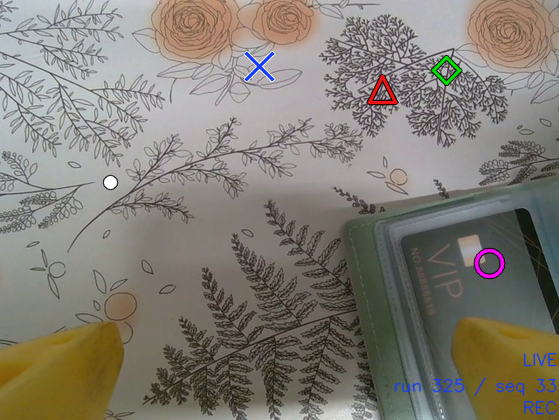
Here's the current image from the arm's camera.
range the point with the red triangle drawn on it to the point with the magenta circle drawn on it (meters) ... 0.085
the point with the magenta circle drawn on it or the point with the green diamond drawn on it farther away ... point with the green diamond drawn on it
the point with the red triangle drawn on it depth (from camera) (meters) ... 0.152
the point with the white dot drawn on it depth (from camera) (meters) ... 0.143
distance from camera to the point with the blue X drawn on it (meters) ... 0.153
